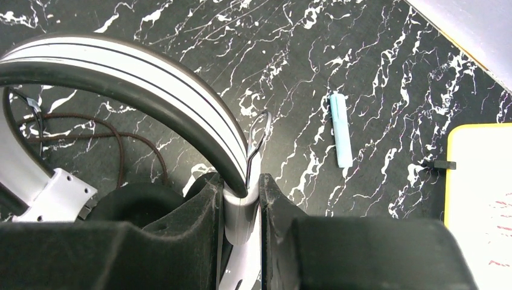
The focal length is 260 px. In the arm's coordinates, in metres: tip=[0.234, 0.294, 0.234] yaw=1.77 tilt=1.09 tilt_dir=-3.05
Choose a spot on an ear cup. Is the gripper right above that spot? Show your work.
Ear cup: pixel (139, 202)
Where the gripper would land: (242, 178)
Error right in the picture ~ -0.070 m
Error up in the picture ~ -0.013 m
Picture right, in the arm's axes = (cos(yaw), sin(yaw)) = (cos(1.77), sin(1.77)) = (-0.198, 0.980)
Picture up, in the arm's axes = (-sin(yaw), cos(yaw)) = (-0.980, -0.198)
Move = error right * picture right + error up * picture up = -0.070 * (-0.198, 0.980) + (-0.013) * (-0.980, -0.198) = (0.027, -0.066) m
Goal = tip + move = (0.234, 0.294) + (0.027, -0.066) = (0.261, 0.228) m
Length of the move = sqrt(0.027**2 + (-0.066)**2) = 0.071 m
Lined up (within 0.02 m)? 0.071 >= 0.02, so no
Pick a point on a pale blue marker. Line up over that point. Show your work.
Pale blue marker: pixel (338, 106)
Where the gripper would land: (242, 178)
Error right in the picture ~ 0.187 m
Error up in the picture ~ 0.135 m
Picture right, in the arm's axes = (cos(yaw), sin(yaw)) = (cos(1.77), sin(1.77)) = (-0.198, 0.980)
Picture up, in the arm's axes = (-sin(yaw), cos(yaw)) = (-0.980, -0.198)
Move = error right * picture right + error up * picture up = 0.187 * (-0.198, 0.980) + 0.135 * (-0.980, -0.198) = (-0.169, 0.157) m
Goal = tip + move = (0.234, 0.294) + (-0.169, 0.157) = (0.065, 0.451) m
Length of the move = sqrt((-0.169)**2 + 0.157**2) = 0.231 m
Already lined up (within 0.02 m)? 0.231 >= 0.02, so no
